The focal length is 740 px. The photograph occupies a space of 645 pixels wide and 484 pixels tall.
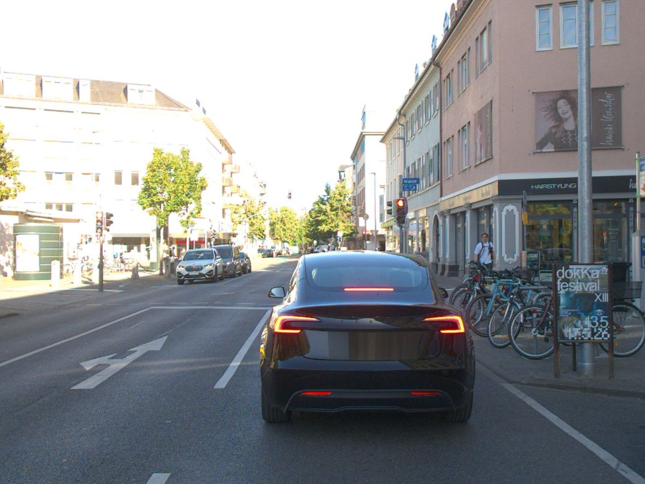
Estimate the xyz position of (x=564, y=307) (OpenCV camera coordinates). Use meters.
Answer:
(2.80, 0.72, 8.47)

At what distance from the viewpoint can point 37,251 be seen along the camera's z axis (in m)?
36.5

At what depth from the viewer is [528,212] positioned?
27.2m

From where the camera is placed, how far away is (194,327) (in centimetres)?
1433

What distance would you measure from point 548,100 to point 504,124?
1.75 m

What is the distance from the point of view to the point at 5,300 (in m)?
23.4

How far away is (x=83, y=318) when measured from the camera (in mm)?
17344

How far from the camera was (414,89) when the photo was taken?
46.9 meters

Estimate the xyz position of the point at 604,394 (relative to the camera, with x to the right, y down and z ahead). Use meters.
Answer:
(2.94, 1.51, 7.61)

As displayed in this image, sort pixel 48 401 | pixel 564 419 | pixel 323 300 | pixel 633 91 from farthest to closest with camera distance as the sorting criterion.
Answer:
pixel 633 91 → pixel 48 401 → pixel 564 419 → pixel 323 300

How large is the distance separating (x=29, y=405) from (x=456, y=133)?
99.7 ft

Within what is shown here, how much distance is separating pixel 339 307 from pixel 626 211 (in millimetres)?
23024

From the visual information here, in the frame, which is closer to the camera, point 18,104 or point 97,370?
point 97,370

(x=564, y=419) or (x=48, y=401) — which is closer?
(x=564, y=419)

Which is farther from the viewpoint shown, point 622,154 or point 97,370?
point 622,154

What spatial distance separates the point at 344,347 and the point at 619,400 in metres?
3.40

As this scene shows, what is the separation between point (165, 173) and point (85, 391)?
1443 inches

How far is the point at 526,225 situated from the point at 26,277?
23.8m

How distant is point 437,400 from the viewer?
566cm

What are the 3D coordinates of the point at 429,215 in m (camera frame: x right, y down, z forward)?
(6.38, -1.51, 43.88)

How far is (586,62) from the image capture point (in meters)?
8.48

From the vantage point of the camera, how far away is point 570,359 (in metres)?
9.69

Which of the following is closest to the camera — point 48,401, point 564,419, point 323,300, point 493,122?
point 323,300
